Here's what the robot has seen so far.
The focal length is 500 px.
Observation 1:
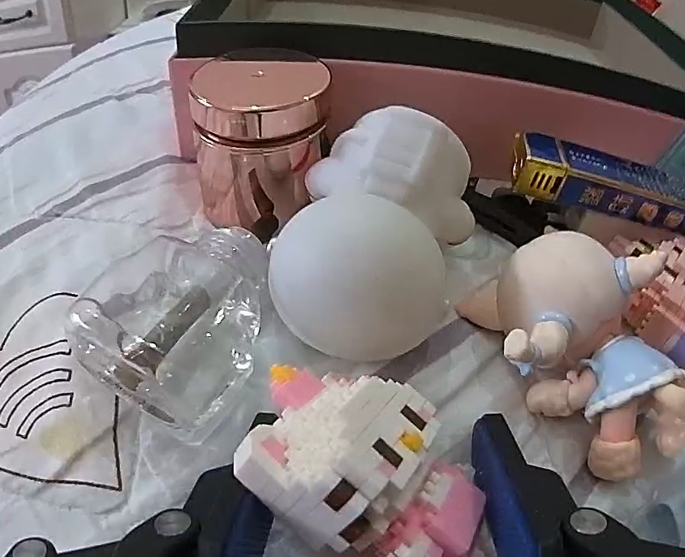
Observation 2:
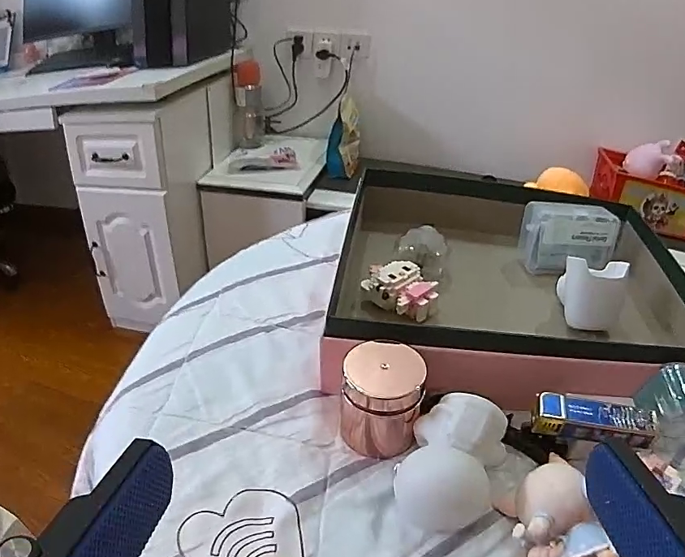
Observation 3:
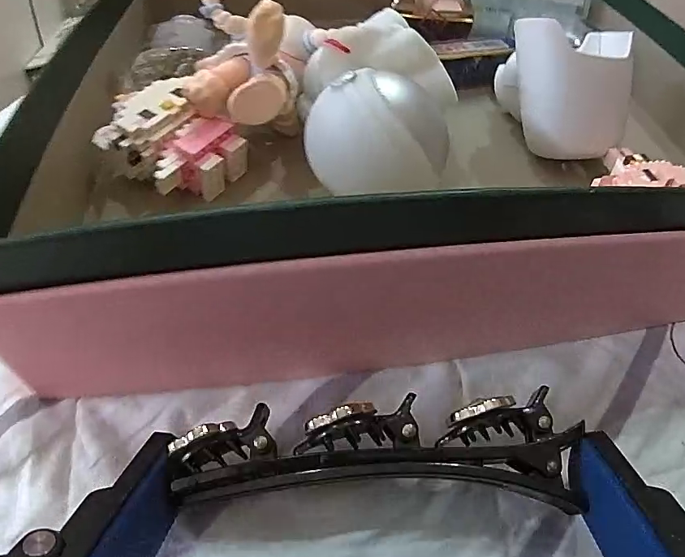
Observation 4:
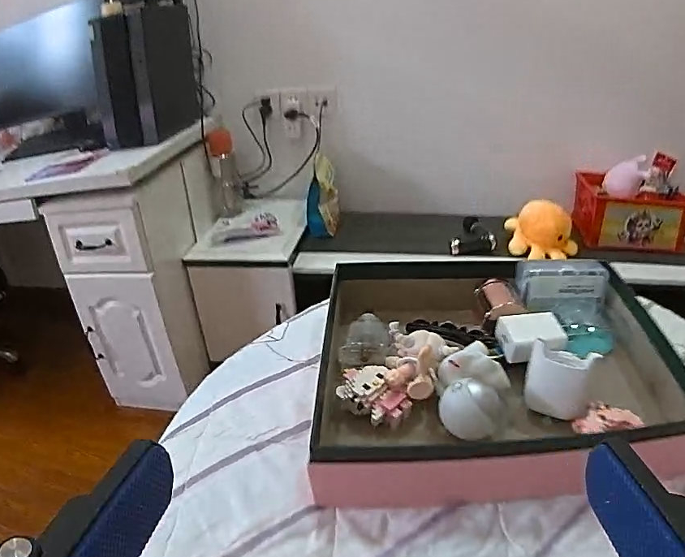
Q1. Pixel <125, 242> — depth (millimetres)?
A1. Maybe 1110 mm.

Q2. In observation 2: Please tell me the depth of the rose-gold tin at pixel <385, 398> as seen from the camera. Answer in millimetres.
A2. 245 mm, roughly.

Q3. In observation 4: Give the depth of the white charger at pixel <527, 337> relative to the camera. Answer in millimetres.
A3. Maybe 382 mm.

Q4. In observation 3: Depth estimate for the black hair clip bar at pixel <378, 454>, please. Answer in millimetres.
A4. Depth: 101 mm.

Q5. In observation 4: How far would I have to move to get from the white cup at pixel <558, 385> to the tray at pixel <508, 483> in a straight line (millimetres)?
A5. That's roughly 92 mm.

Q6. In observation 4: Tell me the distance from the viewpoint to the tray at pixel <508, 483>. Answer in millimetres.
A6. 288 mm.

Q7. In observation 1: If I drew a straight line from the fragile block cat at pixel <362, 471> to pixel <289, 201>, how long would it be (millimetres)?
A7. Just about 99 mm.

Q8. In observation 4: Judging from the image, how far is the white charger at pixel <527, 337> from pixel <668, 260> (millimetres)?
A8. I'd say 1129 mm.

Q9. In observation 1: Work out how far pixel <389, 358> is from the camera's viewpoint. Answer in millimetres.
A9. Its depth is about 138 mm.

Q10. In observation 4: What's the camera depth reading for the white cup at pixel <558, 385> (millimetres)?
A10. About 341 mm.

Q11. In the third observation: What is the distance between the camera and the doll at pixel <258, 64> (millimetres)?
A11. It's about 151 mm away.

